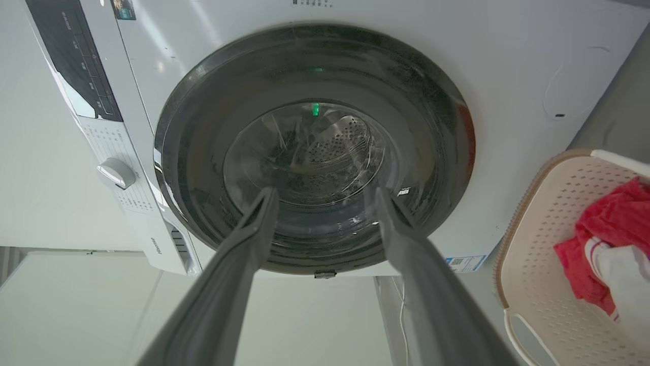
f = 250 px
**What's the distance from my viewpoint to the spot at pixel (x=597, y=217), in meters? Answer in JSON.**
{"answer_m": 0.359}

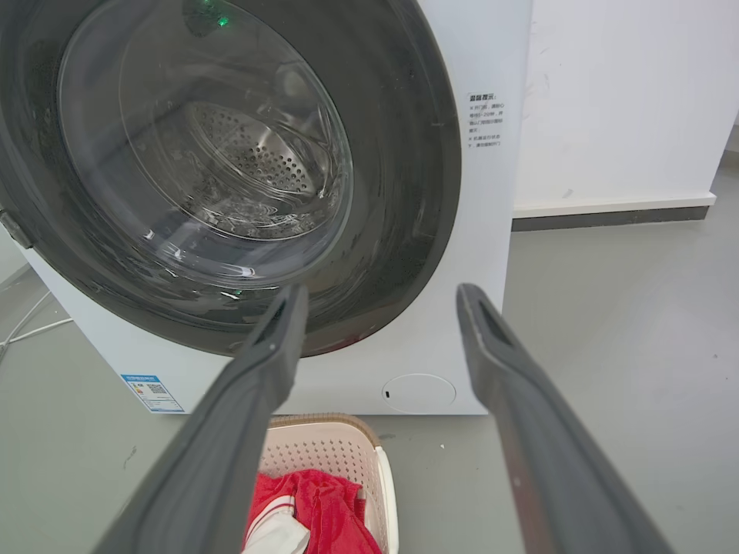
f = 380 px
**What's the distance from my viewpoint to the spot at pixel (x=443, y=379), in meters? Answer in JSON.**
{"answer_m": 0.573}

